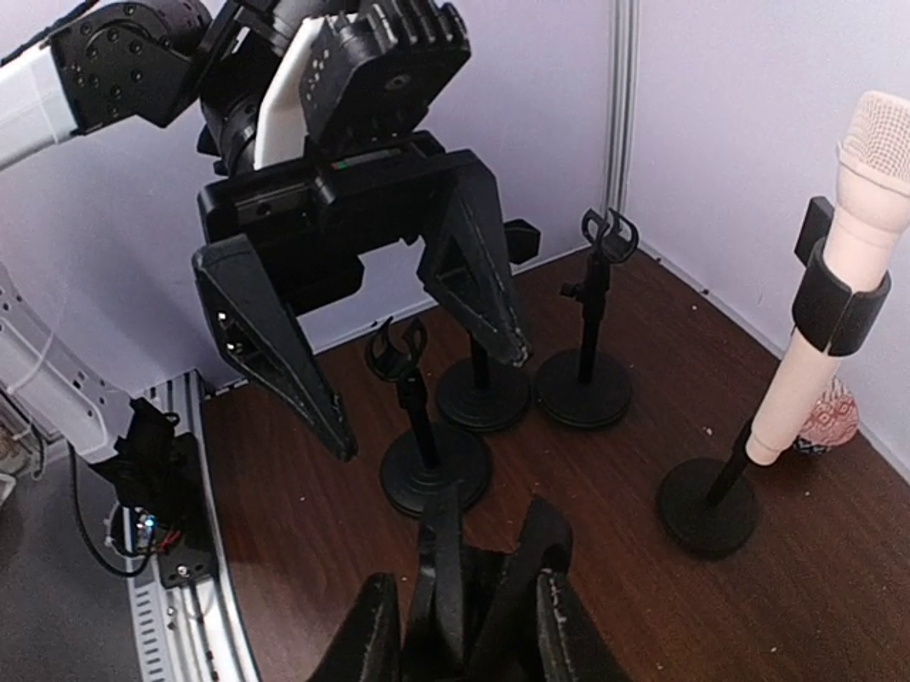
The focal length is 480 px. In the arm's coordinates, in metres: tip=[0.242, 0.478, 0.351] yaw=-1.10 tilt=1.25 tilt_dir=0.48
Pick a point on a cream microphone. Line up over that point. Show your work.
Cream microphone: pixel (870, 223)
Where the gripper would land: (469, 595)
Gap right in the image ~ 0.176 m
Gap up in the image ~ 0.110 m
Image right, in the arm's axes = (cos(yaw), sin(yaw)) = (cos(-1.10), sin(-1.10)) = (0.454, -0.891)
Image up, in the arm's axes = (-sin(yaw), cos(yaw)) = (0.891, 0.454)
Move = gap right * image right + gap up * image up = 0.176 * (0.454, -0.891) + 0.110 * (0.891, 0.454) = (0.178, -0.107) m
Target = tip + move = (0.242, 0.478) + (0.178, -0.107) = (0.420, 0.371) m
Length of the move = sqrt(0.178**2 + (-0.107)**2) = 0.208 m
Lined up before moving (within 0.02 m)? 0.208 >= 0.02, so no
